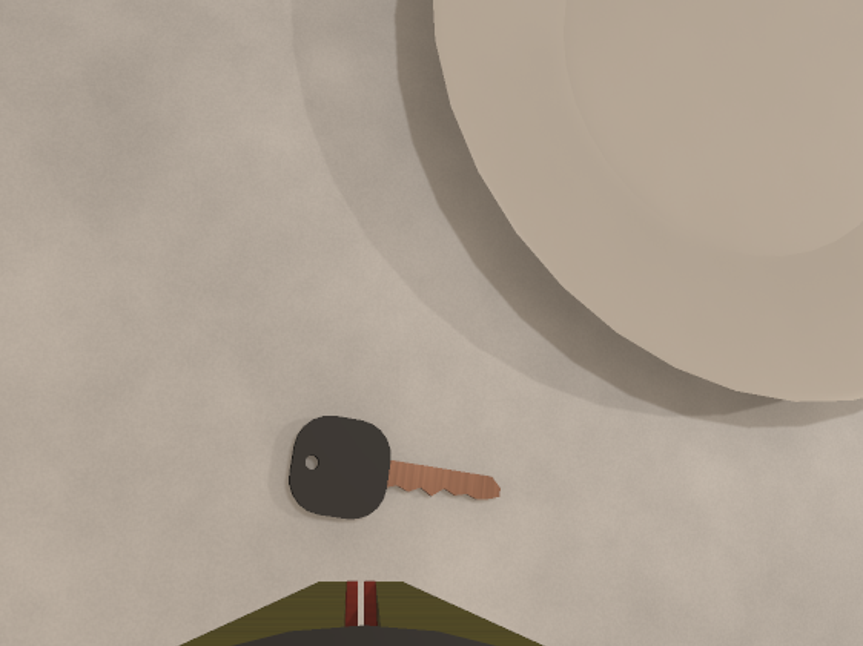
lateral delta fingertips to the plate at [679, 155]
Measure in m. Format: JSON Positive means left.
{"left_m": -0.11}
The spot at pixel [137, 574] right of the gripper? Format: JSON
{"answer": false}
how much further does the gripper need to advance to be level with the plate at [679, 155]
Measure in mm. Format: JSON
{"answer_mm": 160}
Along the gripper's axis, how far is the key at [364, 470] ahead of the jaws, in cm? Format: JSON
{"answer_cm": 10}
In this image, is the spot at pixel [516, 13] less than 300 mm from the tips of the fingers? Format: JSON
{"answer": true}
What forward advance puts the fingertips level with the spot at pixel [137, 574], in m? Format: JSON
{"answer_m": 0.08}
